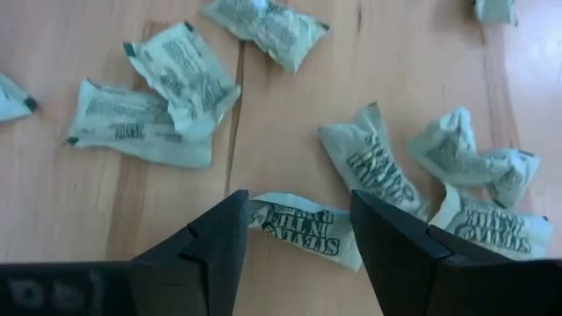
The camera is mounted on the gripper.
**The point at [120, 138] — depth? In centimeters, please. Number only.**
11.2

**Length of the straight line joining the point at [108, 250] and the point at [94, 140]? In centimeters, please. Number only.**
4.3

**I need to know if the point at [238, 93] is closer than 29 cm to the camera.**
Yes.

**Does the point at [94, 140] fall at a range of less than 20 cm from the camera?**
Yes.

